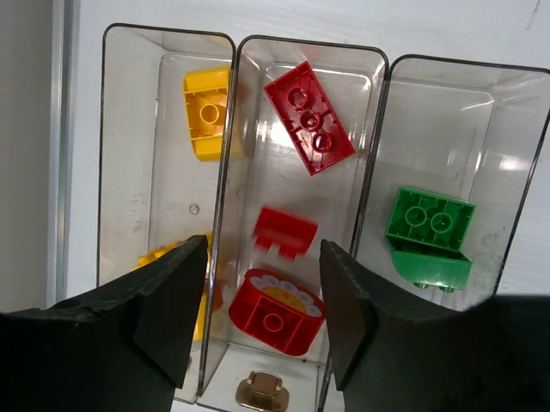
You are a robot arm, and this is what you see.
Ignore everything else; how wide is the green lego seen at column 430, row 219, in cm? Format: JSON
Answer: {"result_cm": 4.5}
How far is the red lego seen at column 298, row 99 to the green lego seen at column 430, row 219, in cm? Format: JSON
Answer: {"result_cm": 11.3}
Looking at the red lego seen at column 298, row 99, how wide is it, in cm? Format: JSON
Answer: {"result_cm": 3.1}
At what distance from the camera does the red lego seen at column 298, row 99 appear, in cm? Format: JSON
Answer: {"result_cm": 21.5}
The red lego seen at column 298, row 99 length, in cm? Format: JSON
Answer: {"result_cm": 6.3}
